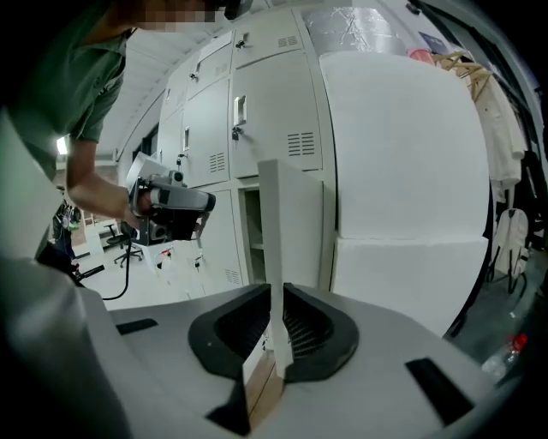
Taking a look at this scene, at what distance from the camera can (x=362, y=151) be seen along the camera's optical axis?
237 mm

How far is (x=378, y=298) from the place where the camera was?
0.816 feet

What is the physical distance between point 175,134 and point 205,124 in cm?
24.7

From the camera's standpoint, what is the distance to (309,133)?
0.28 meters

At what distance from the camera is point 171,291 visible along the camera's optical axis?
0.91 metres

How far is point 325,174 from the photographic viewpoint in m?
0.30

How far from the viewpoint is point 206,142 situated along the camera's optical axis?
0.40m

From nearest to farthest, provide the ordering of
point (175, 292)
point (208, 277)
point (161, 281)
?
point (208, 277) < point (175, 292) < point (161, 281)

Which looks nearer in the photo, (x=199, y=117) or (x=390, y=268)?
(x=390, y=268)

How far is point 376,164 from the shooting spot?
230 millimetres

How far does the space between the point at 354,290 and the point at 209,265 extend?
561 mm

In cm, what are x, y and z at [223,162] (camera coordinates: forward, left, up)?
(39.7, 17.2, 19.8)

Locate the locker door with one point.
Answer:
[295,223]

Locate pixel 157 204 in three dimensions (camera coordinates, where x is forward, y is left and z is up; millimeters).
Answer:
(145, 165, 24)

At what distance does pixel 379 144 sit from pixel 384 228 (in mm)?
190

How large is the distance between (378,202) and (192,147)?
0.65m

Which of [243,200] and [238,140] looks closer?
[238,140]

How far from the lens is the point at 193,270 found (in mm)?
612
